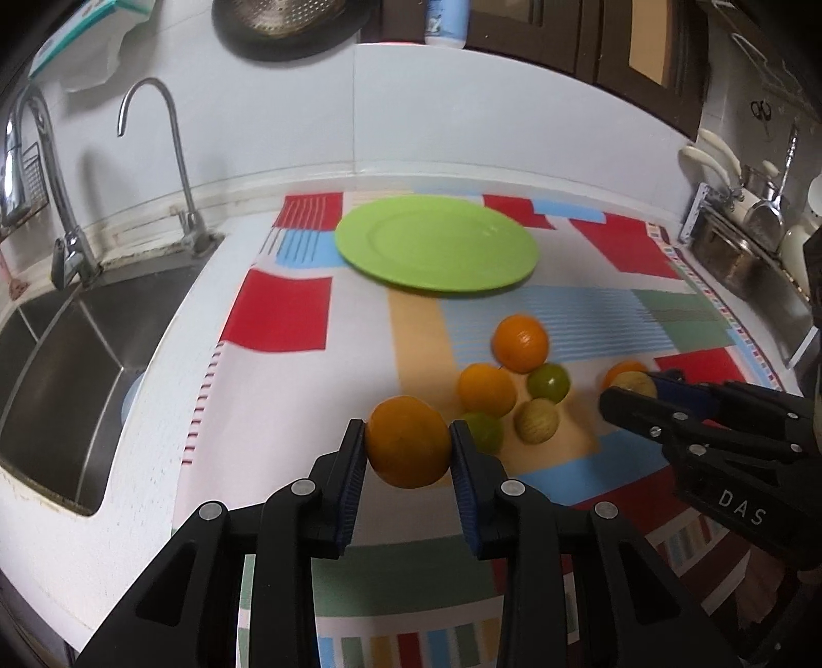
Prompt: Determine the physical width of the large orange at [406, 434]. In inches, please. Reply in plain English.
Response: From the image, the width of the large orange at [406, 434] is estimated at 1.1 in.

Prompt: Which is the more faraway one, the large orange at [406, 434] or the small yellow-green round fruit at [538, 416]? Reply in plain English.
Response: Comparing the large orange at [406, 434] with the small yellow-green round fruit at [538, 416], the object at greater depth is the small yellow-green round fruit.

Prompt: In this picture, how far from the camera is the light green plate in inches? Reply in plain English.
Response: Looking through the camera, the light green plate is about 13.0 in away.

